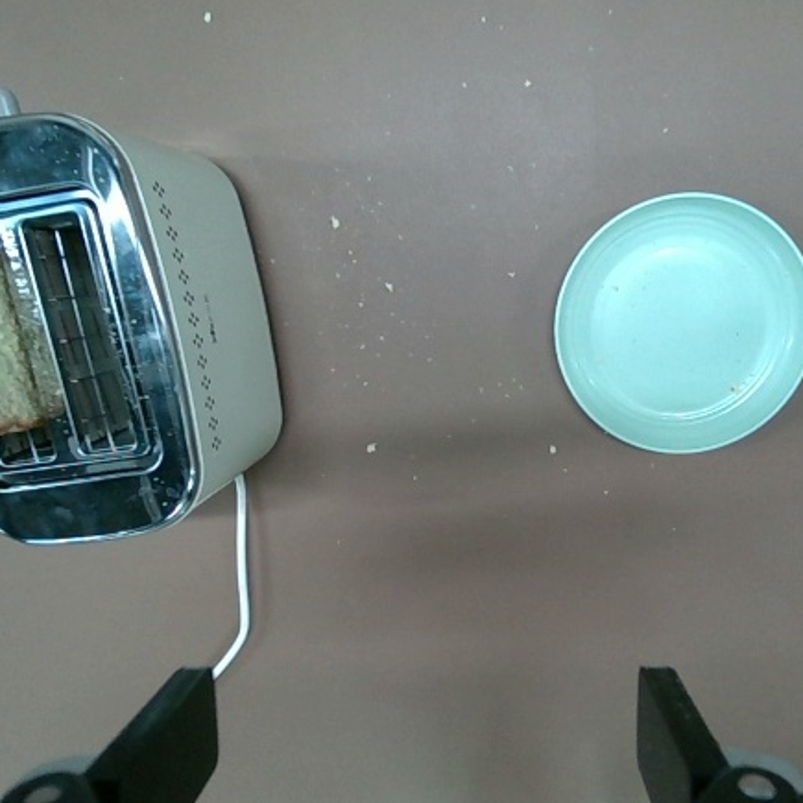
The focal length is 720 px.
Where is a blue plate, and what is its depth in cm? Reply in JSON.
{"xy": [687, 301], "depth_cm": 55.5}
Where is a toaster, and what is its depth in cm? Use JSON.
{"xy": [119, 233], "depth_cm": 39.6}
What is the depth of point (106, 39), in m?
0.545
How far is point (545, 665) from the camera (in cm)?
63.3
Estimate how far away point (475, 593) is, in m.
0.622
